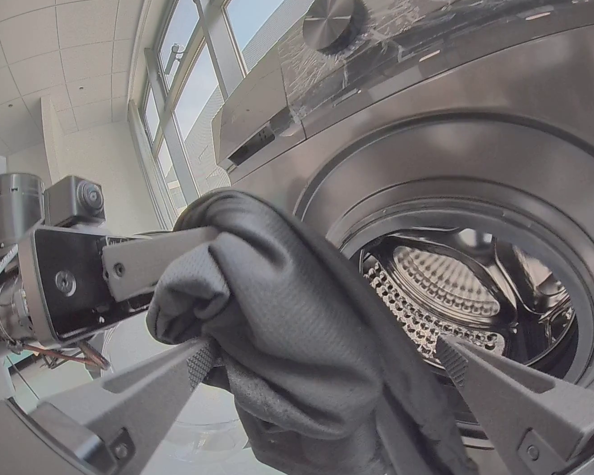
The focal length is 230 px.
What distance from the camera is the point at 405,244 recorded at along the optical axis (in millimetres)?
542

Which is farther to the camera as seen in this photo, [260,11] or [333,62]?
[260,11]

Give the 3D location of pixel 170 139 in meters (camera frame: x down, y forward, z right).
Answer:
(-1.110, 2.435, -1.507)

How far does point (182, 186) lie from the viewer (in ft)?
8.37

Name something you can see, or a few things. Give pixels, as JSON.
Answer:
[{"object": "hanging cloth", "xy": [294, 326]}]

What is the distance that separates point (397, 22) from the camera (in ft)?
0.36

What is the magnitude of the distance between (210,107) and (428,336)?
2032mm

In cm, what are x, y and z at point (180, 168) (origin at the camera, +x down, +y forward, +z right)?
(-77.7, 251.4, -136.6)

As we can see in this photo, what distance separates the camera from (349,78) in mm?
161

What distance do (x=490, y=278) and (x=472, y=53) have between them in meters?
0.46

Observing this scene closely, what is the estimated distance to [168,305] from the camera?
94mm

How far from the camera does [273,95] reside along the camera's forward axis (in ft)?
0.74

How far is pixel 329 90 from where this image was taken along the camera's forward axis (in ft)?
0.59

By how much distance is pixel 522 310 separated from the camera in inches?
14.24

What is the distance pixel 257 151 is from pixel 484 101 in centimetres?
25.7

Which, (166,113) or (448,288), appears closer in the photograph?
(448,288)

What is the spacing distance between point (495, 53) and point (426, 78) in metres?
0.05

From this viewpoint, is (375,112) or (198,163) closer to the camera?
(375,112)
